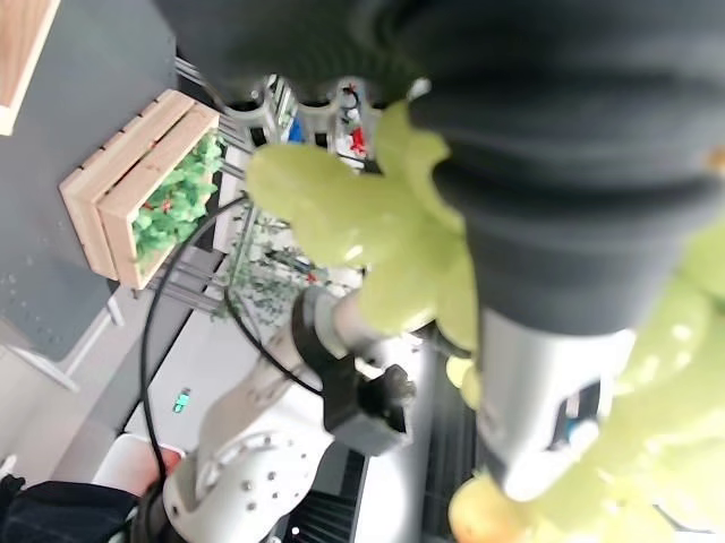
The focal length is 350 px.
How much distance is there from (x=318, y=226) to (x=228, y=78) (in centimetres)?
4.5

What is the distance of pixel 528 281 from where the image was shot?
0.184 ft

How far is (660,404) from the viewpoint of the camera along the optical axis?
76 millimetres

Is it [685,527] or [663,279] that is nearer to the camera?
[663,279]

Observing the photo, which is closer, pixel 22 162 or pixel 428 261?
pixel 428 261

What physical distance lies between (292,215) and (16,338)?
985mm

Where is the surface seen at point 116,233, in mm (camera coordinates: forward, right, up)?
(753, -538, 120)

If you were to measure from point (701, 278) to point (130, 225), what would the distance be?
879 millimetres

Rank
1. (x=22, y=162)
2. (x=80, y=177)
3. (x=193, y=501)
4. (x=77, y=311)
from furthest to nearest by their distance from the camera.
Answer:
(x=77, y=311)
(x=80, y=177)
(x=22, y=162)
(x=193, y=501)

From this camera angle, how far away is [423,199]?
8.0 centimetres

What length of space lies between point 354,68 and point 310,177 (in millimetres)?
26

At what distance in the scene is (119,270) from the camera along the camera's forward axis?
0.861m

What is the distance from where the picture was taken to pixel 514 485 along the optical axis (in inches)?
3.28

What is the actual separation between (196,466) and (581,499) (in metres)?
0.186

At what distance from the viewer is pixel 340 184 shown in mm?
88

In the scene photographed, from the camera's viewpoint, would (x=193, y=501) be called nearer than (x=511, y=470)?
No

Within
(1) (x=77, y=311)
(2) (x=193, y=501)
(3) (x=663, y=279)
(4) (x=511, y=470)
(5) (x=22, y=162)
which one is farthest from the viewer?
(1) (x=77, y=311)

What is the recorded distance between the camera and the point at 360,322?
0.179 meters

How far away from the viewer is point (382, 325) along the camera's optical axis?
9.3 cm

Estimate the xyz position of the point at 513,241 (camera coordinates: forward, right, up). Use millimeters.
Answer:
(54, 22, 7)

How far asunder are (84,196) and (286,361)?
76.4 cm

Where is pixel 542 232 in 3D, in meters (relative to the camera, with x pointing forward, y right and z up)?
(0.051, 0.025, 0.008)

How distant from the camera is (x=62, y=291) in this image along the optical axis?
826mm
